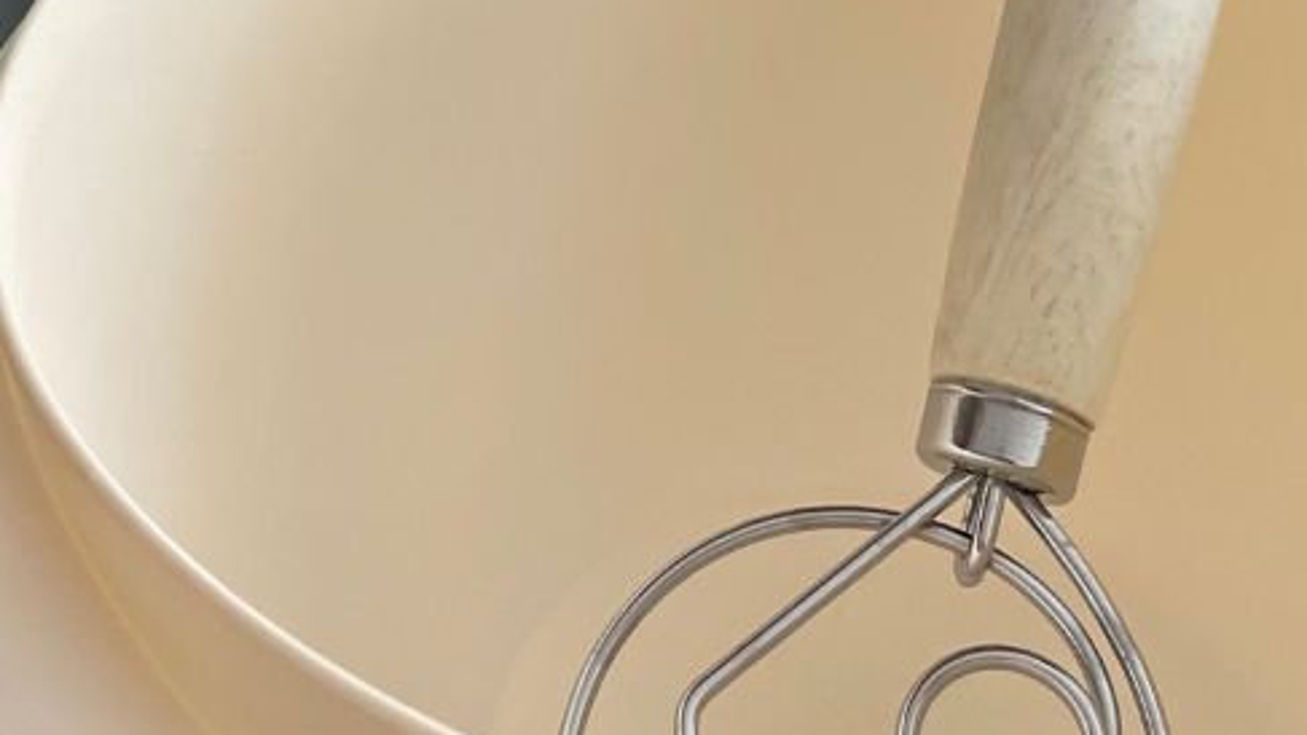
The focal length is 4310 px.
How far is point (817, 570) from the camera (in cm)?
63.8
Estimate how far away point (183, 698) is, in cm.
47.1
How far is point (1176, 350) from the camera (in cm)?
63.6
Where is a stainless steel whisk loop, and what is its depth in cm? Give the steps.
Pixel: (972, 564)
Edge pixels: (623, 607), (1166, 725)
Apparent size = √((1166 − 623)² + (725 − 607)²) = 556 px
Actual size ≈ 7.3 cm
Depth = focal length × actual size / apparent size = 4310 × 7.3 / 556 = 56.6 cm
